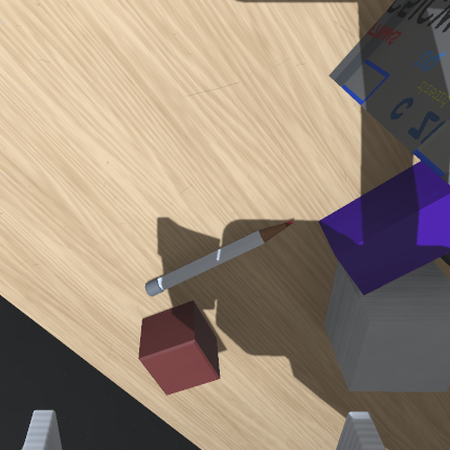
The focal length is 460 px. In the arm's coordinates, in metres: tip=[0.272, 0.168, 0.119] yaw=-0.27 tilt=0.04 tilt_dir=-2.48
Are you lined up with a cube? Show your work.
Cube: pixel (179, 349)
Going straight down, the gripper lands at: (189, 185)
Gap right in the picture: about -0.003 m
Gap up in the picture: about -0.084 m
Picture right, in the arm's axes = (cos(yaw), sin(yaw)) = (cos(-0.27), sin(-0.27)) = (0.964, -0.267)
Picture up, in the arm's axes = (-sin(yaw), cos(yaw)) = (0.267, 0.964)
Move = gap right * picture right + gap up * picture up = -0.003 * (0.964, -0.267) + (-0.084) * (0.267, 0.964) = (-0.025, -0.080) m
Target = tip + move = (0.272, 0.168) + (-0.025, -0.080) = (0.247, 0.088) m
Length of the move = sqrt((-0.025)^2 + (-0.080)^2) = 0.084 m
Lined up (within 0.02 m)? 0.084 >= 0.02, so no
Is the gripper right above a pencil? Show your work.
Pencil: pixel (214, 259)
Going straight down, the gripper lands at: (189, 185)
Gap right in the picture: about 0.016 m
Gap up in the picture: about -0.041 m
Picture right, in the arm's axes = (cos(yaw), sin(yaw)) = (cos(-0.27), sin(-0.27)) = (0.964, -0.267)
Picture up, in the arm's axes = (-sin(yaw), cos(yaw)) = (0.267, 0.964)
Move = gap right * picture right + gap up * picture up = 0.016 * (0.964, -0.267) + (-0.041) * (0.267, 0.964) = (0.004, -0.044) m
Target = tip + move = (0.272, 0.168) + (0.004, -0.044) = (0.276, 0.124) m
Length of the move = sqrt(0.004^2 + (-0.044)^2) = 0.044 m
Lined up (within 0.02 m)? 0.044 >= 0.02, so no
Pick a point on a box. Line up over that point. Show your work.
Box: pixel (435, 88)
Going straight down, the gripper lands at: (189, 185)
Gap right in the picture: about 0.070 m
Gap up in the picture: about 0.070 m
Picture right, in the arm's axes = (cos(yaw), sin(yaw)) = (cos(-0.27), sin(-0.27)) = (0.964, -0.267)
Picture up, in the arm's axes = (-sin(yaw), cos(yaw)) = (0.267, 0.964)
Move = gap right * picture right + gap up * picture up = 0.070 * (0.964, -0.267) + 0.070 * (0.267, 0.964) = (0.086, 0.049) m
Target = tip + move = (0.272, 0.168) + (0.086, 0.049) = (0.358, 0.217) m
Length of the move = sqrt(0.086^2 + 0.049^2) = 0.099 m
Already lined up (within 0.02 m)? 0.099 >= 0.02, so no
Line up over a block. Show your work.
Block: pixel (401, 227)
Going straight down, the gripper lands at: (189, 185)
Gap right in the picture: about 0.097 m
Gap up in the picture: about -0.003 m
Picture right, in the arm's axes = (cos(yaw), sin(yaw)) = (cos(-0.27), sin(-0.27)) = (0.964, -0.267)
Picture up, in the arm's axes = (-sin(yaw), cos(yaw)) = (0.267, 0.964)
Move = gap right * picture right + gap up * picture up = 0.097 * (0.964, -0.267) + (-0.003) * (0.267, 0.964) = (0.093, -0.029) m
Target = tip + move = (0.272, 0.168) + (0.093, -0.029) = (0.365, 0.139) m
Length of the move = sqrt(0.093^2 + (-0.029)^2) = 0.097 m
Already lined up (within 0.02 m)? 0.097 >= 0.02, so no
